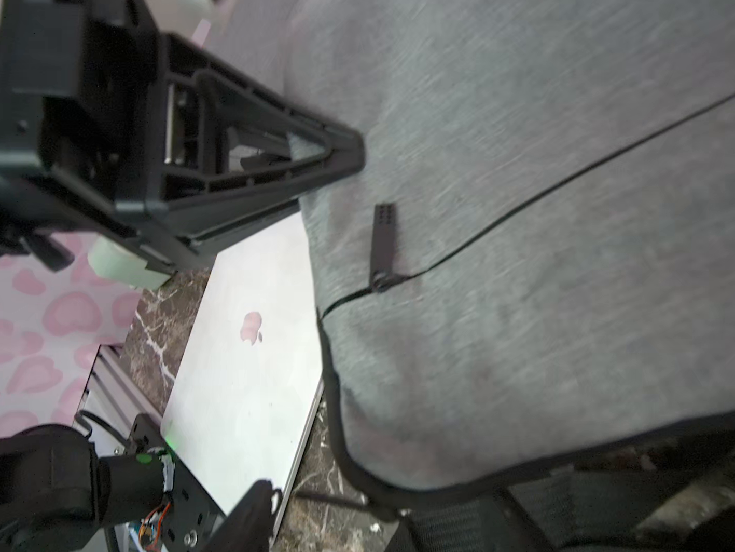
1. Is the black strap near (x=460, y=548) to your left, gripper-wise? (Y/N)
N
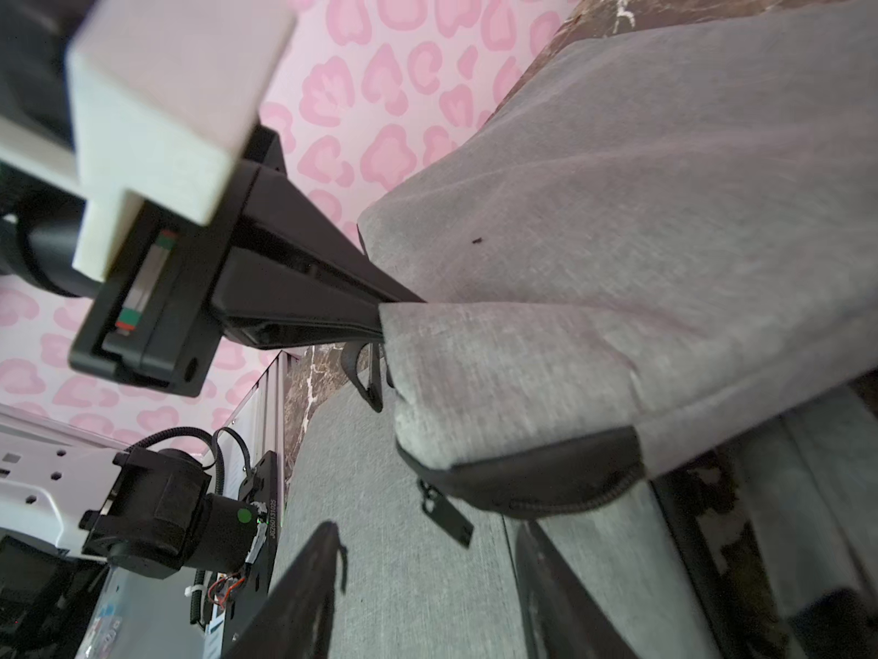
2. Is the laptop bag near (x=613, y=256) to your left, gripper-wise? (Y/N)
N
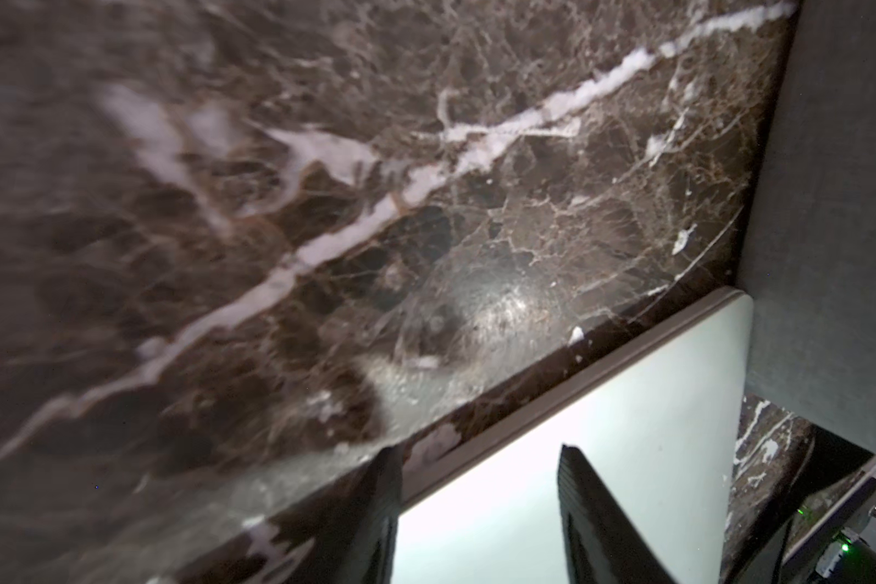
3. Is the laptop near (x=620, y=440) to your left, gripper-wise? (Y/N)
N
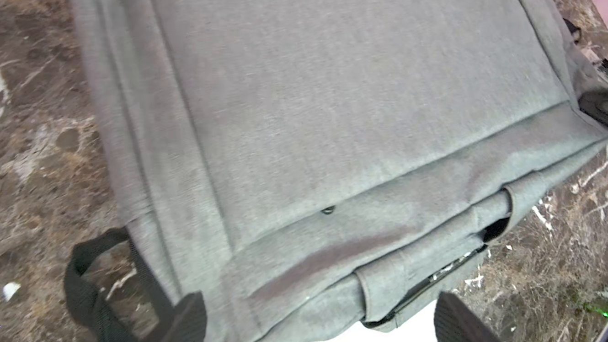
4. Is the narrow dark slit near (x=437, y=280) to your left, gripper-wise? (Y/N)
N
